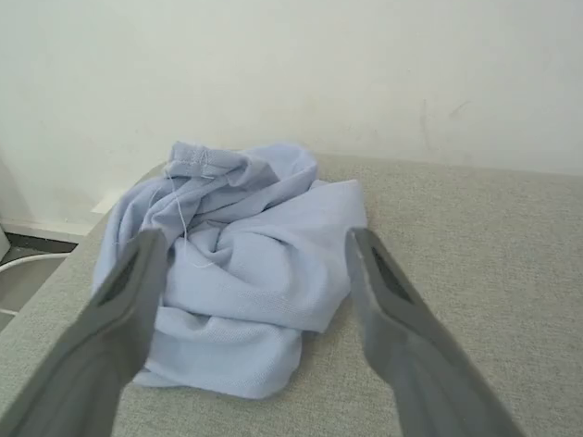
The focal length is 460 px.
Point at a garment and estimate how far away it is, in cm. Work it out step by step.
Position in the image: (237, 271)
Edges: (213, 391), (241, 151)
Apparent size = √((241 - 213)² + (391 - 151)²) = 242 px
Physical size ≈ 13.5 cm
Depth = focal length · physical size / apparent size = 460 · 13.5 / 242 = 25.7 cm
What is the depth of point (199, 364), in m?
0.236
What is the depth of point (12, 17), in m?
0.677
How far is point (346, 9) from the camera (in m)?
0.524
